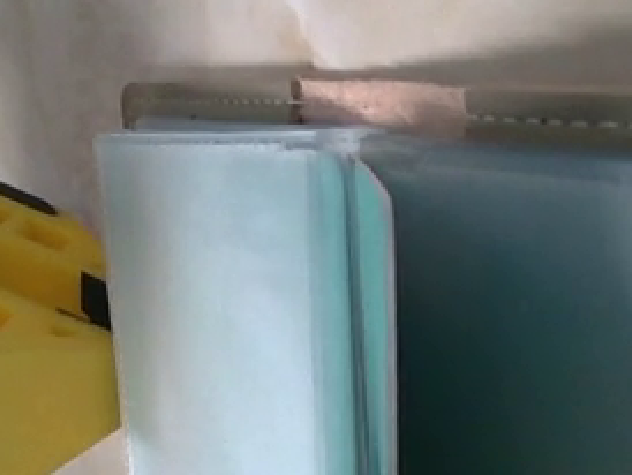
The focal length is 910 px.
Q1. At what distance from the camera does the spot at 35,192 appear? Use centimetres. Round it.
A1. 24 centimeters

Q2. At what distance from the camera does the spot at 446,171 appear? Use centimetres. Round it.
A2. 9 centimeters

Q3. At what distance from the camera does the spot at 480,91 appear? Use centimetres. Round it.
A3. 10 centimeters

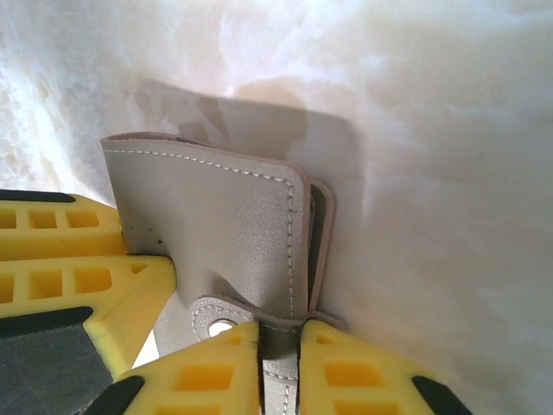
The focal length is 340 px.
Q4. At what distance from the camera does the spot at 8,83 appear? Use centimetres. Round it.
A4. 21 centimeters

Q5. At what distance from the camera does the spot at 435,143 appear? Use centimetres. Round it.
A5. 6 centimeters

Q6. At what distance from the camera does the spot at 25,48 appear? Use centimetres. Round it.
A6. 17 centimeters

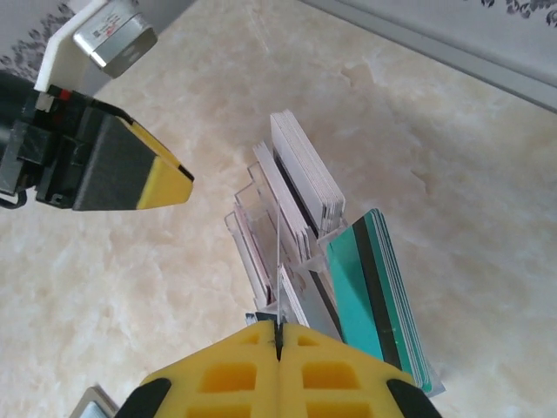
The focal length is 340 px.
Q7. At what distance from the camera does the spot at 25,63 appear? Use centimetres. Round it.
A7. 54 centimeters

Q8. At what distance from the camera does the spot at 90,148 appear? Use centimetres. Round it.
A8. 20 centimeters

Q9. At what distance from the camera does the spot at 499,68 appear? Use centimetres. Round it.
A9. 32 centimeters

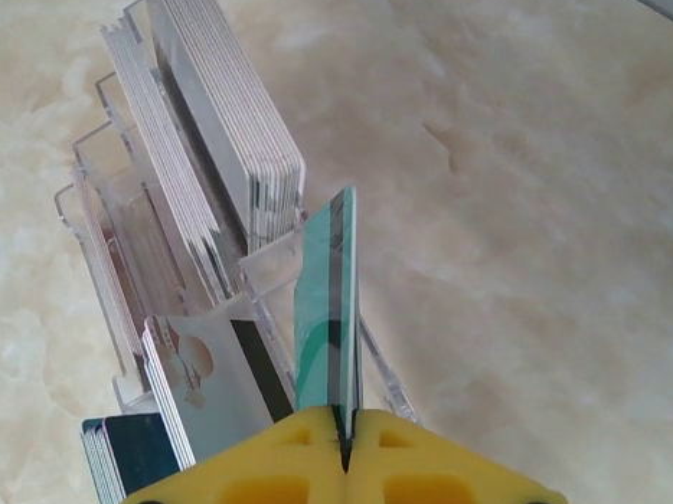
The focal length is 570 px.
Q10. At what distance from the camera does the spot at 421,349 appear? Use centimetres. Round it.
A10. 23 centimeters

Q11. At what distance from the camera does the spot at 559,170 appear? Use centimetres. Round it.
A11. 24 centimeters

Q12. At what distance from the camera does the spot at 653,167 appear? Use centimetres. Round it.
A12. 23 centimeters

